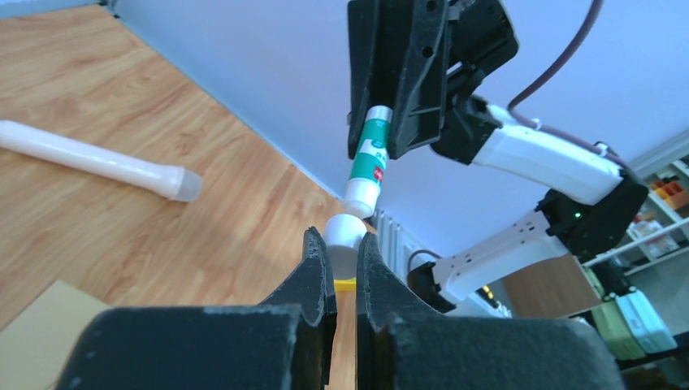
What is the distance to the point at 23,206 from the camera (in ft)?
1.20

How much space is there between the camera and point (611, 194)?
42.0cm

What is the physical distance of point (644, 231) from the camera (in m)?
3.72

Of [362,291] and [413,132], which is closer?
[362,291]

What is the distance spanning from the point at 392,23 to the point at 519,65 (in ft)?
1.65

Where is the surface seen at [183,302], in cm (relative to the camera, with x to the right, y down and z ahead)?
(-20.4, 12.7, 42.4)

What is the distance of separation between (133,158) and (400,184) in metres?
0.58

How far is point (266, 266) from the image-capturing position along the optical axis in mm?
545

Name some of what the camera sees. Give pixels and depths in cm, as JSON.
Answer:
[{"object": "glue stick", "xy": [368, 158], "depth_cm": 20.0}, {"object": "small white cap", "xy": [346, 233], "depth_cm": 13.5}]

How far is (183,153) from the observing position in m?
0.56

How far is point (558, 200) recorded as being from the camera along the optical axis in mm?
475

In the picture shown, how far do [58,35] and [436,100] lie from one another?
1.950 feet

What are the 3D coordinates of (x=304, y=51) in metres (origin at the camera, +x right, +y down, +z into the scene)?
(-0.093, -0.295, 0.703)

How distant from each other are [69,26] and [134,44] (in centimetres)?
9.6

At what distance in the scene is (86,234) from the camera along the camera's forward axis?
392mm

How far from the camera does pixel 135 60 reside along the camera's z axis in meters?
0.60

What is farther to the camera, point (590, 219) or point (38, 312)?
point (590, 219)

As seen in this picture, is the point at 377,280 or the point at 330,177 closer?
the point at 377,280
